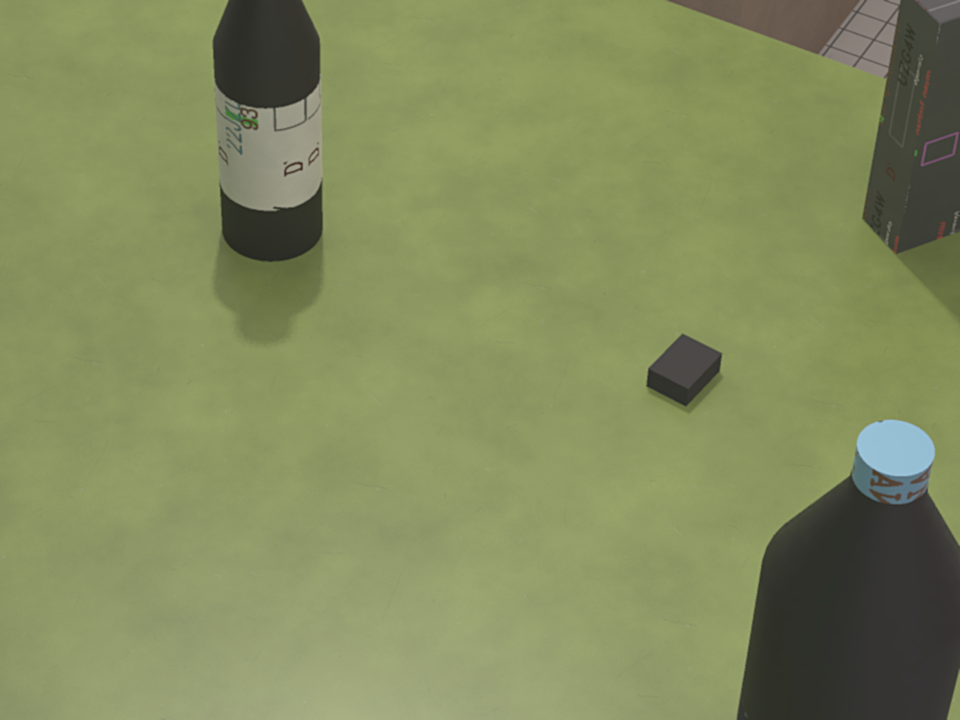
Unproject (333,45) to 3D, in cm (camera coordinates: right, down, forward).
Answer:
(-9.4, -20.2, 169.2)

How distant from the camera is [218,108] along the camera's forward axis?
1485 mm

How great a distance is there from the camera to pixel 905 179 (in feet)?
5.013

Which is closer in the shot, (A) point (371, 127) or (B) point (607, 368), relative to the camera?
(B) point (607, 368)

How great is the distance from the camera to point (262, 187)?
150.4cm

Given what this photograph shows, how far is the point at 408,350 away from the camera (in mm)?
1495

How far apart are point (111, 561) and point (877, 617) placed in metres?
0.486

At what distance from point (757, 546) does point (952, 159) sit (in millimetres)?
284

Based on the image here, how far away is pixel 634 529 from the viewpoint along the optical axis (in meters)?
1.403

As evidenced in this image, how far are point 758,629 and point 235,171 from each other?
53.7 centimetres

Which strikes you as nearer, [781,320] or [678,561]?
[678,561]

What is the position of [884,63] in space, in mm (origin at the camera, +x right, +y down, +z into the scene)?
(414, -303, 2696)

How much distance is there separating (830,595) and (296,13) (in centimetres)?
54.6

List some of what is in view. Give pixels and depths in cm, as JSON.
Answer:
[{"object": "block", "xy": [684, 369], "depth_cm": 147.0}]

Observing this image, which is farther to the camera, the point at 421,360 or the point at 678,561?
the point at 421,360

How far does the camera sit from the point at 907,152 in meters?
1.517

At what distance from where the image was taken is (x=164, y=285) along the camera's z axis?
60.11 inches

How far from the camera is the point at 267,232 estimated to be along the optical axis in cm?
152.8
